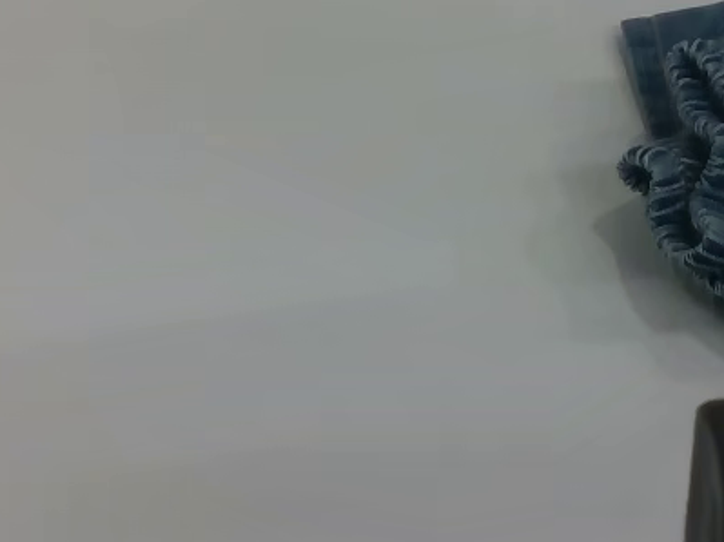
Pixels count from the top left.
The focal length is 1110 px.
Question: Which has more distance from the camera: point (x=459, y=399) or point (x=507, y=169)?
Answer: point (x=507, y=169)

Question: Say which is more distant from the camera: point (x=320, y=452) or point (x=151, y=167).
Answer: point (x=151, y=167)

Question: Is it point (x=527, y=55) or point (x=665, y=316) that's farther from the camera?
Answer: point (x=527, y=55)

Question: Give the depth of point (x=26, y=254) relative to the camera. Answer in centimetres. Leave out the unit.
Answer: 52.3

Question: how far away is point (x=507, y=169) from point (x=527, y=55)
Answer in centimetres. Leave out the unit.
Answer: 8.5

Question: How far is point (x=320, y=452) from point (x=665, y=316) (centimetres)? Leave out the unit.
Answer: 17.0

